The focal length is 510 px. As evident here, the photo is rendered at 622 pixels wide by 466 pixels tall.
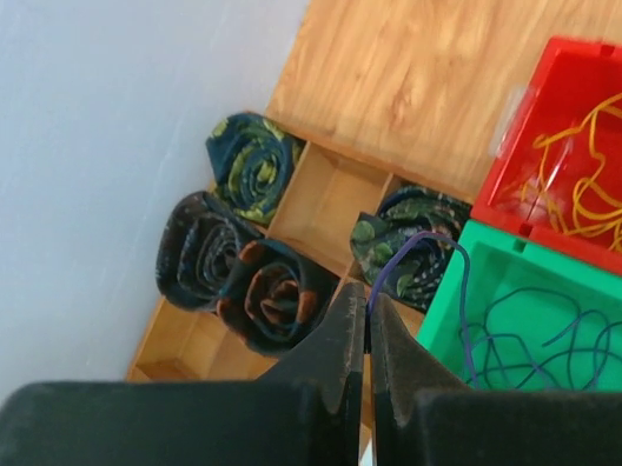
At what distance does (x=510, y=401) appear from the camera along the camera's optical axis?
0.107ft

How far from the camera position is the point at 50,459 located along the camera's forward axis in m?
0.03

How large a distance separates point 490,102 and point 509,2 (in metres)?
0.09

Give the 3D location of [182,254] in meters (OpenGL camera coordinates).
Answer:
(-0.111, -0.019, -0.461)

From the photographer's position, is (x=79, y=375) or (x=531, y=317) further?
(x=79, y=375)

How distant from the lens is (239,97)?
49.4 cm

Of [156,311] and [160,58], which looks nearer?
[160,58]

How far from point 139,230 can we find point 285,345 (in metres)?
0.18

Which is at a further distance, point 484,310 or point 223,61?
point 223,61

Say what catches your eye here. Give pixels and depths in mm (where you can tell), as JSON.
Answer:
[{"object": "green bin", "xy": [617, 292], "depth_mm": 239}, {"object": "blue cable", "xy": [402, 253]}]

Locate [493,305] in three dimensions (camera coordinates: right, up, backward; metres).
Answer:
(0.128, -0.051, -0.345)

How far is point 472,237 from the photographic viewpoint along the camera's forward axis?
290 mm

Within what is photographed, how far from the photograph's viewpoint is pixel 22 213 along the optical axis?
1.285ft

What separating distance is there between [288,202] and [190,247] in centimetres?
10.1

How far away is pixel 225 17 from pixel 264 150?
0.12 metres

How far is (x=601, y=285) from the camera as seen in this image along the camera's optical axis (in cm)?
24.5

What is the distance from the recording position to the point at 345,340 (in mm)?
101

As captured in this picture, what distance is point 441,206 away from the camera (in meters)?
0.34
